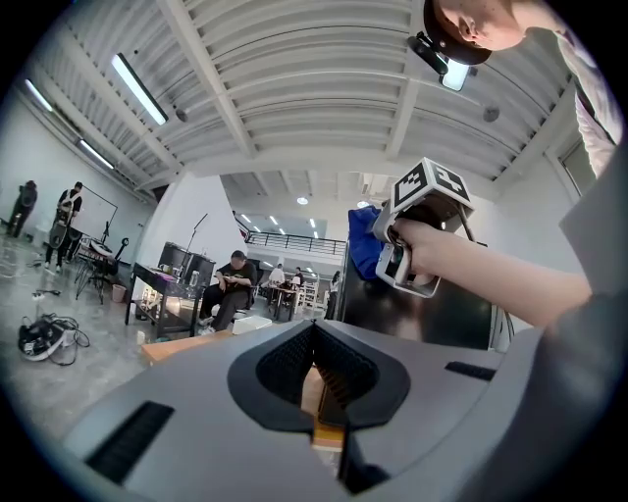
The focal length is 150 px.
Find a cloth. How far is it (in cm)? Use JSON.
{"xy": [365, 248], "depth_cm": 28.1}
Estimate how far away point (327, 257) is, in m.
5.557
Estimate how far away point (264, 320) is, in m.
0.922
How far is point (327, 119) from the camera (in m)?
1.410
